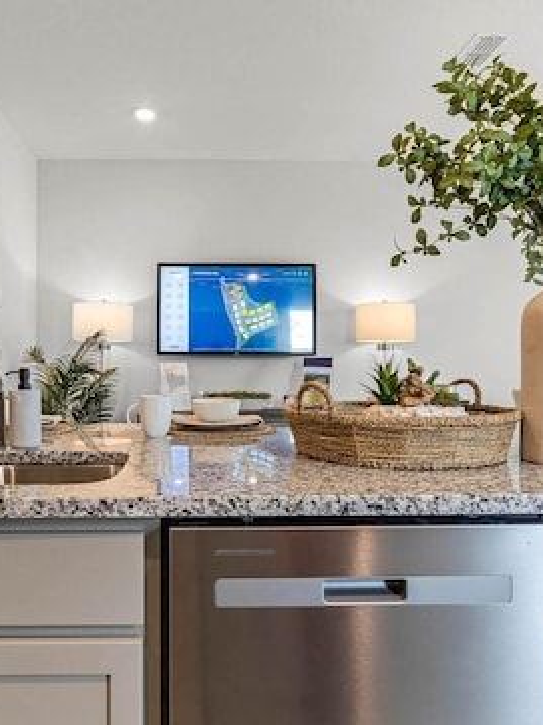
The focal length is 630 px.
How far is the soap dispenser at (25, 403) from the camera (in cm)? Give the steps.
Edge pixels: (25, 366), (25, 450)
Real size ≈ 18.8 cm
Size in pixels = 450 - 366 = 84 px
Depth = focal length × real size / size in pixels = 630 × 18.8 / 84 = 141.0 cm
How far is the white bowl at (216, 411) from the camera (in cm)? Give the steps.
Edge pixels: (192, 409), (240, 409)
Real size ≈ 13.4 cm
Size in pixels = 240 - 192 = 48 px
Depth = focal length × real size / size in pixels = 630 × 13.4 / 48 = 175.9 cm
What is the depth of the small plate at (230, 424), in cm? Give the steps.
Edge pixels: (171, 421), (264, 423)
Real size ≈ 25.4 cm
Size in pixels = √((264 - 171)² + (423 - 421)²) = 93 px
Depth = focal length × real size / size in pixels = 630 × 25.4 / 93 = 172.1 cm
